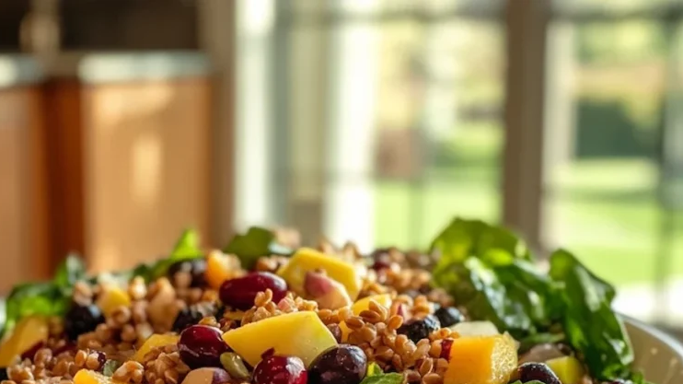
Operator: Please tell me the depth of the green spinach leaf at 592,318 as seen from the camera.
Robot: The distance from the camera to the green spinach leaf at 592,318 comes out to 24.6 in.
Operator: how far apart the diced yellow fruit at 282,337 and the spot at pixel 553,330
Robot: Measured point to point, the diced yellow fruit at 282,337 and the spot at pixel 553,330 are 6.2 in apart.
Operator: Tell me the distance from the viewpoint to the wheat berry salad.
Robot: Measured from the camera, the wheat berry salad is 19.9 in away.
Operator: How far does the dark purple grape at 251,288 lie from the point of view of this shot?
Robot: The image puts the dark purple grape at 251,288 at a depth of 22.5 in.
